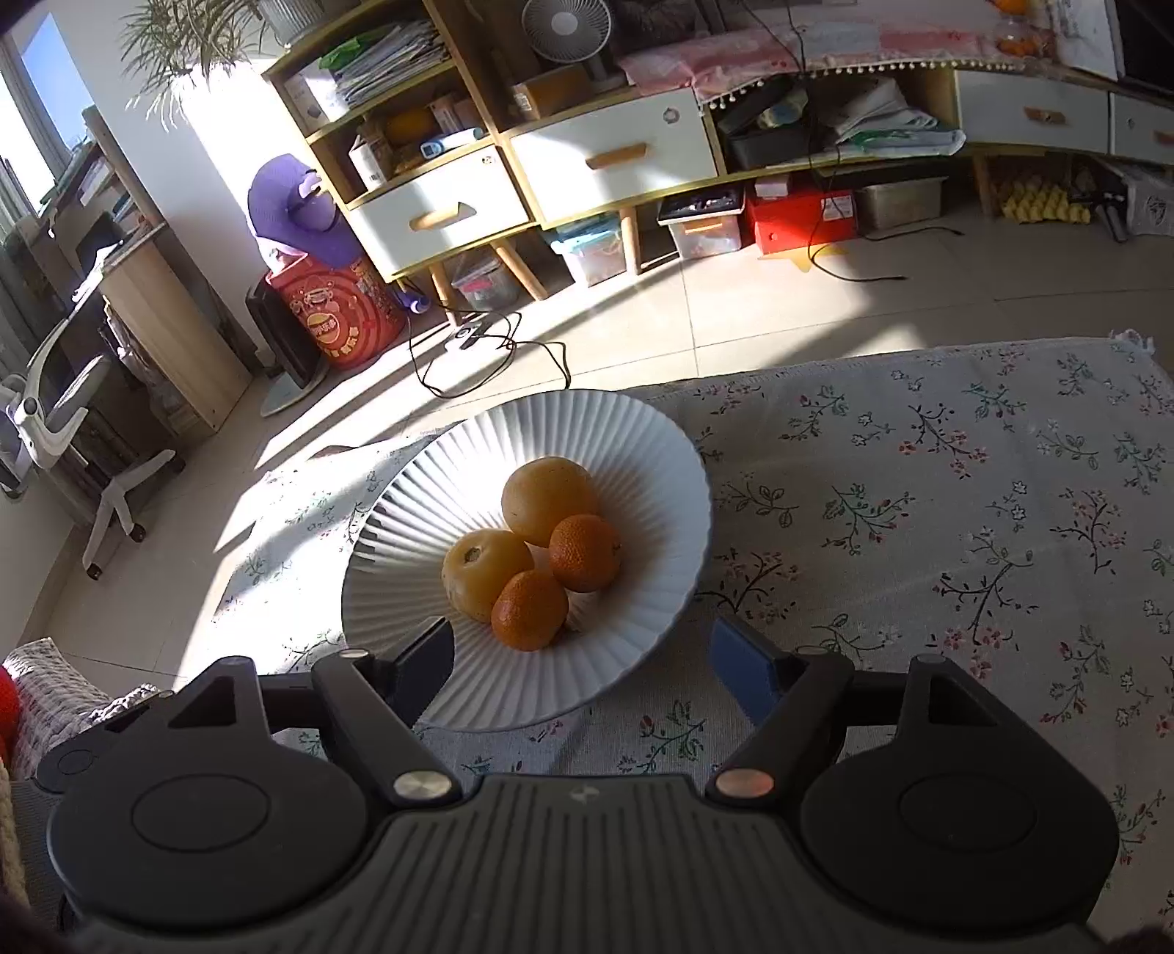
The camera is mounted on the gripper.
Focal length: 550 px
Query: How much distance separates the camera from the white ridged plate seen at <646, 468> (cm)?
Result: Approximately 28.6 cm.
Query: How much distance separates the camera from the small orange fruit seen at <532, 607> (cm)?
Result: Approximately 23.6 cm.
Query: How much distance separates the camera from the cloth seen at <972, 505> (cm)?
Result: Approximately 22.8 cm.
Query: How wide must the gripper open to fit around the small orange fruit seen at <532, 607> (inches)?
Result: Approximately 1.2 in.
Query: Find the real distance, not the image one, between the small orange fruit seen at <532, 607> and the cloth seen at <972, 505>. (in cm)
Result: Approximately 22.6 cm.
